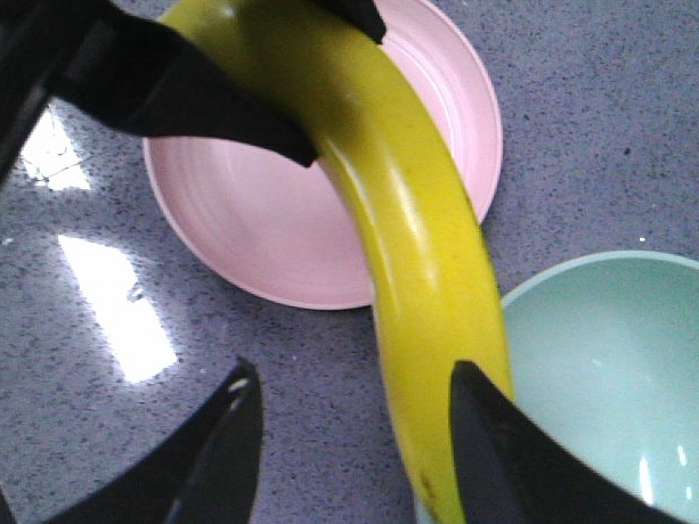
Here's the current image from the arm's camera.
Is the spot at <383, 68> less than 0.22 m from the camera? Write 1 for yes and 0 for no.
Answer: 1
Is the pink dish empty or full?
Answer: It looks empty
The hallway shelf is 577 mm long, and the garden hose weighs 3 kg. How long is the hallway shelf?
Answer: The hallway shelf is 577 mm long.
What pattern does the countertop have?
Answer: Fine speckles
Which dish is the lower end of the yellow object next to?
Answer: The lower end of the yellow object is next to the pale green bowl.
